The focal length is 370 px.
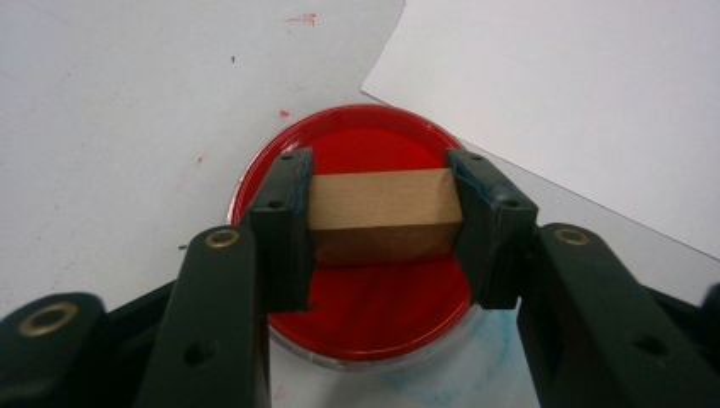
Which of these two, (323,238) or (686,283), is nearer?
(323,238)

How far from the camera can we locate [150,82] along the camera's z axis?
14.0 cm

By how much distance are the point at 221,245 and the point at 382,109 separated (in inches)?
2.80

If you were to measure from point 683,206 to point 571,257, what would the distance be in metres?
0.092

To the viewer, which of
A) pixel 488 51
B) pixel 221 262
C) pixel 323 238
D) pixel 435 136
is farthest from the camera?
pixel 488 51

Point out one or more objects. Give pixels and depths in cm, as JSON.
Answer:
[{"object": "block", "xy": [381, 203], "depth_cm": 8.3}]

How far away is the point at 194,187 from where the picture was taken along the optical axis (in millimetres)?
127

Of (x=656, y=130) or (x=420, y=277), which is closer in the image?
(x=420, y=277)

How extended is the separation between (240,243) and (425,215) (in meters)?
0.040

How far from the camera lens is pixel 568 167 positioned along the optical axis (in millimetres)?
126

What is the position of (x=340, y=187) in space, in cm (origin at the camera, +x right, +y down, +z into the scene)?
(-0.5, -0.4, 8.5)

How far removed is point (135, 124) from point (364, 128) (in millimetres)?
86

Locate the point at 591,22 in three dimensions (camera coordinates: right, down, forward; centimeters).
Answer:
(9.1, -7.1, 14.3)

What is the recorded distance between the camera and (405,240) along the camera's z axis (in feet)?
0.283

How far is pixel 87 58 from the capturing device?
0.471 ft

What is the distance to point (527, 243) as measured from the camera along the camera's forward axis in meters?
0.071

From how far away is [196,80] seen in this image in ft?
0.458

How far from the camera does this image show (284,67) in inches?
5.53
